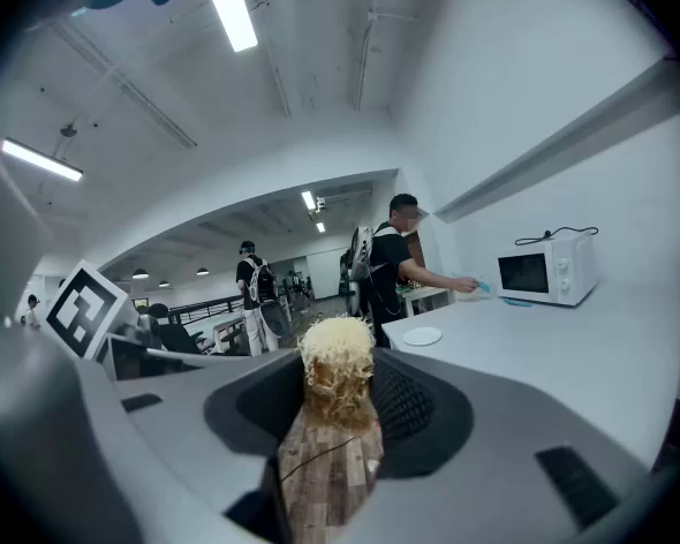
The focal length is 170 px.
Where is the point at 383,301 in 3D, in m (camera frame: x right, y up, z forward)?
(0.356, -0.244, 1.406)

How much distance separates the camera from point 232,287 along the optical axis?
4.745 m

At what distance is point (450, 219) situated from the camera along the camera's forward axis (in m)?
1.630

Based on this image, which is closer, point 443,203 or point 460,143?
point 460,143

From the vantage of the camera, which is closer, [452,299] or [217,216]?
[452,299]

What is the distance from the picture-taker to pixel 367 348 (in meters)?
0.103

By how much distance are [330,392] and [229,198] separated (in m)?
2.323

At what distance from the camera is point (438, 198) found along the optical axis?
1.536 meters

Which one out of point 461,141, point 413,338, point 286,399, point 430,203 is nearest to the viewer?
point 286,399

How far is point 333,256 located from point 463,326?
16.956ft

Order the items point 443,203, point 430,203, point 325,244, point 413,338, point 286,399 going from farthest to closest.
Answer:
point 325,244 → point 430,203 → point 443,203 → point 413,338 → point 286,399

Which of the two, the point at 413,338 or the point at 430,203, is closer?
the point at 413,338

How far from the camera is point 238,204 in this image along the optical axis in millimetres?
1822

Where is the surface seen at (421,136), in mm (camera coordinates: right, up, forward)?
(859, 1408, 1435)

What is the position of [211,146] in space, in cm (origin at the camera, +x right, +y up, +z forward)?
(-178.2, 171.7, 173.7)

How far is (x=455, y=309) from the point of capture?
2.667 feet

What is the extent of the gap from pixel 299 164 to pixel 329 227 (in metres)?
3.953

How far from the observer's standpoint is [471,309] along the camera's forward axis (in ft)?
2.424

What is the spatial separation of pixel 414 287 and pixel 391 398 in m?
1.613

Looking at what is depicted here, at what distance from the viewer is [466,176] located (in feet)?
3.557

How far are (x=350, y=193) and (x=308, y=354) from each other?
4.089 m

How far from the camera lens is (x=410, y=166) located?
1738 mm

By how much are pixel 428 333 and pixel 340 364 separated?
662mm
